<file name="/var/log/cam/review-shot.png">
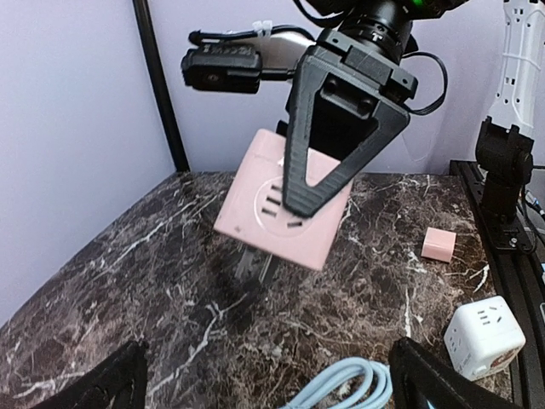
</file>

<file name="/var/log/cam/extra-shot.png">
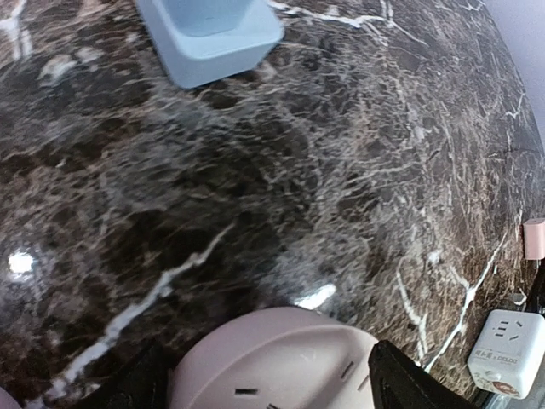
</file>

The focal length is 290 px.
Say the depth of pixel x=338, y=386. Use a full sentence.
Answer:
The scene depth at pixel x=338, y=386 is 9.6 cm.
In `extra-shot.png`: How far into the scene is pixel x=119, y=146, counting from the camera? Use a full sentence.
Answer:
Pixel x=119, y=146 sits 9.8 cm from the camera.
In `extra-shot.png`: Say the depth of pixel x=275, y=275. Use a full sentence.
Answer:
Pixel x=275, y=275 lies at roughly 11.9 cm from the camera.
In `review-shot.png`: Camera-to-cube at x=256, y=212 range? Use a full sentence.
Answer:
Looking through the camera, the cube at x=256, y=212 is about 14.4 cm away.
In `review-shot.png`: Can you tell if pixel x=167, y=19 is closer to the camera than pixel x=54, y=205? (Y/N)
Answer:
N.
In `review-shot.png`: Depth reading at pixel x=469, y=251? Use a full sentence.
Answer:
Looking through the camera, pixel x=469, y=251 is about 33.3 cm away.
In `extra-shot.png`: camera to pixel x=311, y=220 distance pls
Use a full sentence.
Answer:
From the look of it, pixel x=311, y=220 is 12.9 cm from the camera.
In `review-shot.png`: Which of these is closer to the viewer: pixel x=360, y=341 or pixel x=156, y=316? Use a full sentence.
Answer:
The nearer to the camera, of pixel x=360, y=341 and pixel x=156, y=316, is pixel x=360, y=341.
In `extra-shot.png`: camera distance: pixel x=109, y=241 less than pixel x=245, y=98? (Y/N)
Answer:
Y.
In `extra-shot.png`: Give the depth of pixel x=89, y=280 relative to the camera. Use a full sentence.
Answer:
From the look of it, pixel x=89, y=280 is 9.0 cm from the camera.
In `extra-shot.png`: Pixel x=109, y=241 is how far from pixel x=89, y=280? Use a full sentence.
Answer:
The actual distance between pixel x=89, y=280 and pixel x=109, y=241 is close to 1.6 cm.
